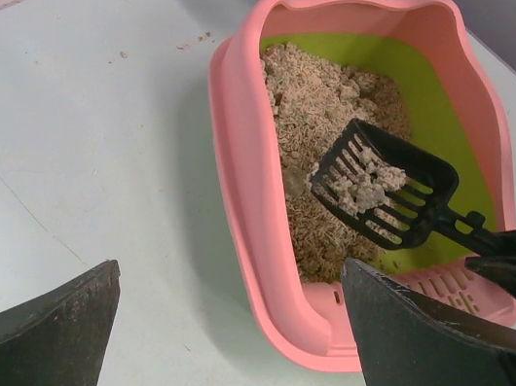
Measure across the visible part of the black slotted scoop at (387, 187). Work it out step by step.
True size ~ 16.2 cm
Opposite edges: (329, 151), (493, 254)
Size in the image = sqrt((493 - 329)**2 + (254 - 151)**2) = 194 px
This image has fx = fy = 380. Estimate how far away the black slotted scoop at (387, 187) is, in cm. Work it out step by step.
Depth = focal length * true size / size in the image = 380 * 16.2 / 194 = 31.7 cm
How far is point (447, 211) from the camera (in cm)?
32.6
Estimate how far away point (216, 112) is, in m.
0.368
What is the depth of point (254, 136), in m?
0.314
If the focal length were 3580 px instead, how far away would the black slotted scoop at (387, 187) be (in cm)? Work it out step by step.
Depth = focal length * true size / size in the image = 3580 * 16.2 / 194 = 298.9 cm
